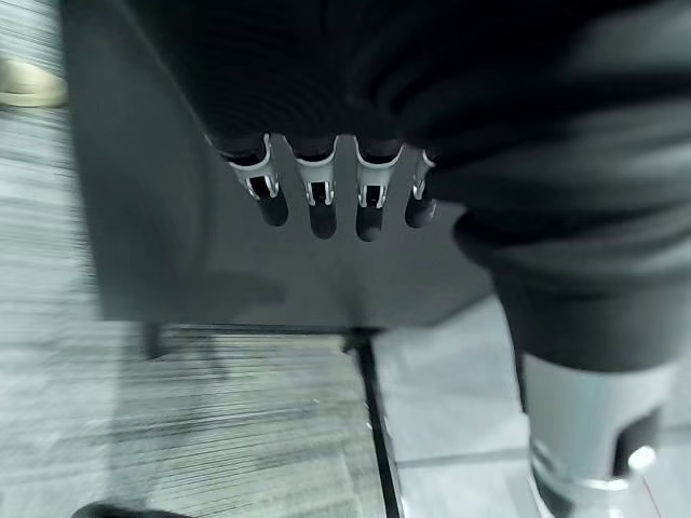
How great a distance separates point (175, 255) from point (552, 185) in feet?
0.91

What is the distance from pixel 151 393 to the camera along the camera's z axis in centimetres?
56.8

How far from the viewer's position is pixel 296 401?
67.9cm

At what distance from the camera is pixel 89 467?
491 mm

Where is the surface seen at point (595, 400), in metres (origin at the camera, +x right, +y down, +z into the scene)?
(0.045, 0.023, 0.063)

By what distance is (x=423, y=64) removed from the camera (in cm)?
4.8

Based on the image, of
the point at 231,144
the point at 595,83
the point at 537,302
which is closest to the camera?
the point at 595,83

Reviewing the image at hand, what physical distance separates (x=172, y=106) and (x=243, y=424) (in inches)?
23.10

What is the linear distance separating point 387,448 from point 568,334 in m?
0.70

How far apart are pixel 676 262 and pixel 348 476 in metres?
0.73

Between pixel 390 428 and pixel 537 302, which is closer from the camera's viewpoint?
pixel 537 302

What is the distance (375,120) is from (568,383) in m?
0.06

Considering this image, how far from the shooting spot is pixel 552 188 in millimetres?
49

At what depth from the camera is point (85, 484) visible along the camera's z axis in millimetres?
482

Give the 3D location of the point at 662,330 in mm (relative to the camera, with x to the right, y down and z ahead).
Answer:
(50, 8, 55)

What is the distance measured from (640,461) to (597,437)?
0.036ft

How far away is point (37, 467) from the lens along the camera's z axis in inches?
18.26

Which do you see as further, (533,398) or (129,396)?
(129,396)

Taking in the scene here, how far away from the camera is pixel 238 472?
0.58m

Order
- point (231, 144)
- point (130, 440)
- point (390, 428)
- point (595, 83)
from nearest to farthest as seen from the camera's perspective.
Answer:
point (595, 83) < point (231, 144) < point (130, 440) < point (390, 428)

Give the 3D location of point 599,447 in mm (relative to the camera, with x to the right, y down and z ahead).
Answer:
(49, 33, 67)

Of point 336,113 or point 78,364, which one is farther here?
point 78,364

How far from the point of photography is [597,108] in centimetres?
4.2
